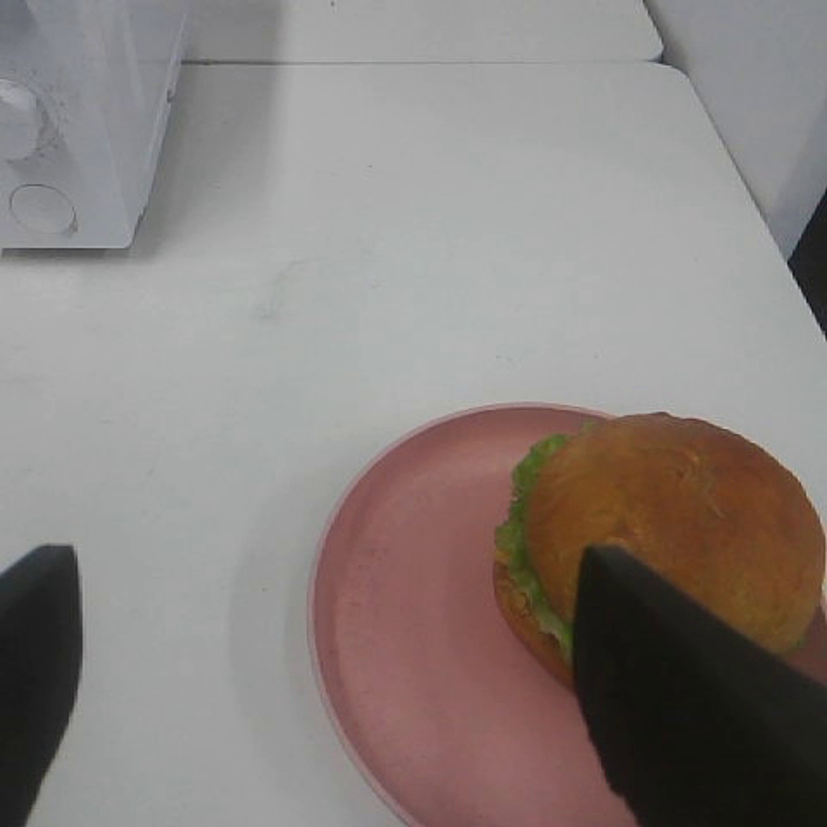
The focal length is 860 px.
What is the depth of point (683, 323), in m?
0.499
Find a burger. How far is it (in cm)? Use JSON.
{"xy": [667, 536], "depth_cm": 28.6}
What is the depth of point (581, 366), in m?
0.477
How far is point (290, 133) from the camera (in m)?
0.627
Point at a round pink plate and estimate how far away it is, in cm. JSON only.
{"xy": [409, 640], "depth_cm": 36.3}
